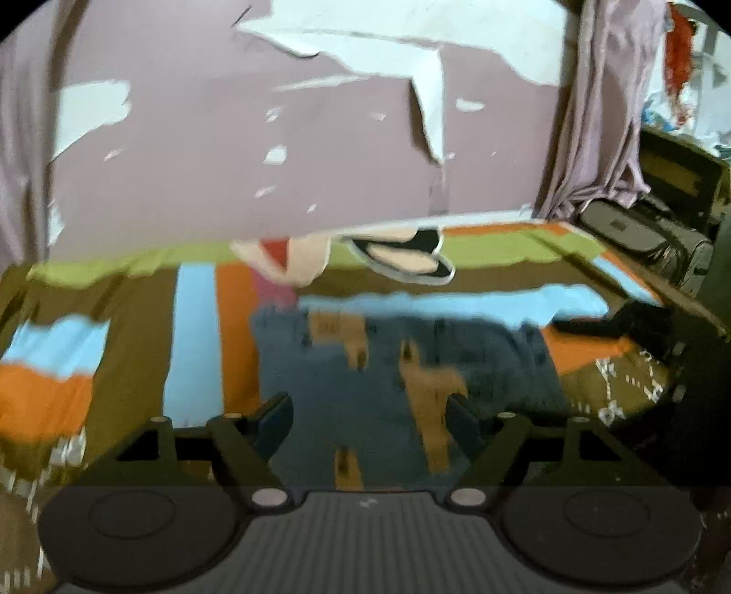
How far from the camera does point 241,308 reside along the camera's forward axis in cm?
30.8

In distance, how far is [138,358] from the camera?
9.15 inches

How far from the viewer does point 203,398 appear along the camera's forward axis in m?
0.219

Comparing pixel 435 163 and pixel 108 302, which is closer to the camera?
pixel 108 302

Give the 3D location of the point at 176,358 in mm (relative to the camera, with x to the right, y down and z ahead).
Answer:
(-158, 34, 243)

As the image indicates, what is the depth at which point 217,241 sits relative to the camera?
43.1 centimetres

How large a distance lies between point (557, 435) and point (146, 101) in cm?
48.0

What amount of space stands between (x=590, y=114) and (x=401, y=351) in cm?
67.8

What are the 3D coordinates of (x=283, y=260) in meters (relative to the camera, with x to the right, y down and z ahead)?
(-0.101, -0.065, 0.384)

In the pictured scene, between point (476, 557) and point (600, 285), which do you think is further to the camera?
point (600, 285)

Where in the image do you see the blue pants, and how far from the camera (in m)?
(365, 388), 0.216 m

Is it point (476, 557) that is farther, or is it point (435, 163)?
point (435, 163)

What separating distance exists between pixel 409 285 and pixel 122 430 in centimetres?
31.6

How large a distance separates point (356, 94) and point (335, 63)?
5.7cm

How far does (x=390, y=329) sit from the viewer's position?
0.249m

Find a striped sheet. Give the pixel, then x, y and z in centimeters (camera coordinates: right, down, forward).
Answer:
(196, 329), at (-15.4, 1.1, 27.4)

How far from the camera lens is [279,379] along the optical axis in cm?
21.5

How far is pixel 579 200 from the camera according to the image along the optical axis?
0.652 m

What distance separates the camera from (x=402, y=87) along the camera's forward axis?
1.384ft

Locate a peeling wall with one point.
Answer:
(274, 160)
